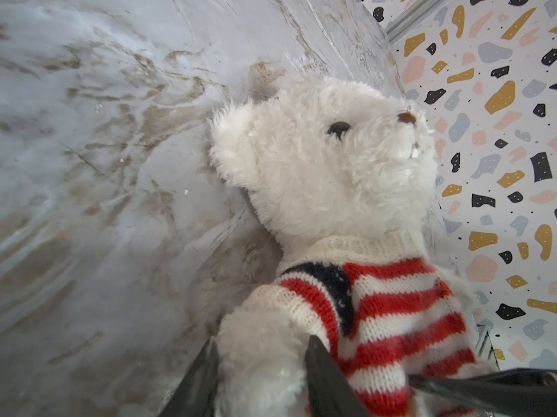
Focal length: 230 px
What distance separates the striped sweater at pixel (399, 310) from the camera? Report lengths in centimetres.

The scene depth at the striped sweater at pixel (399, 310) is 11.2 cm.

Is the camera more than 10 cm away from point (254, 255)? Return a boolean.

True

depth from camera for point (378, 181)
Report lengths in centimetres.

Point (378, 181) appears at a camera distance of 12.4 cm.

